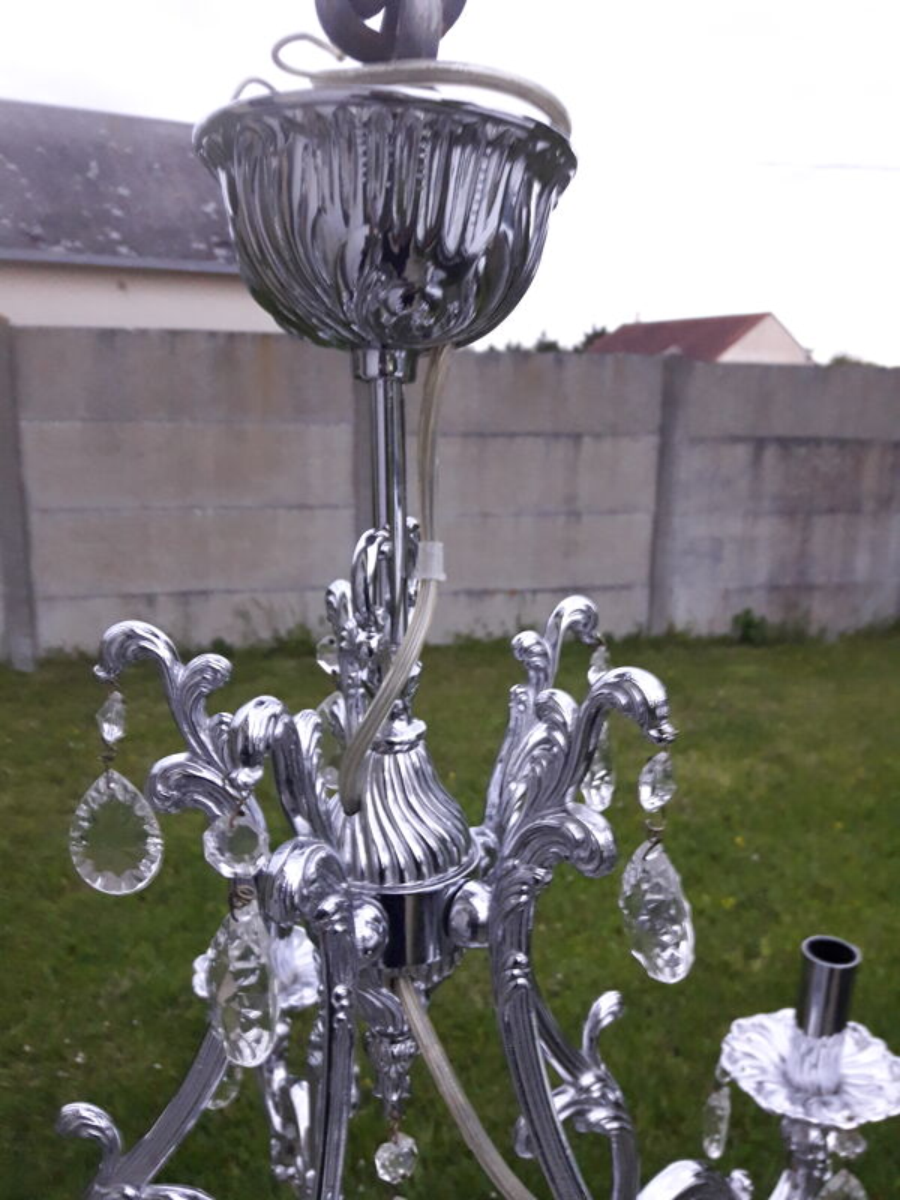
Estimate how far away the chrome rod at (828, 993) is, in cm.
45.6
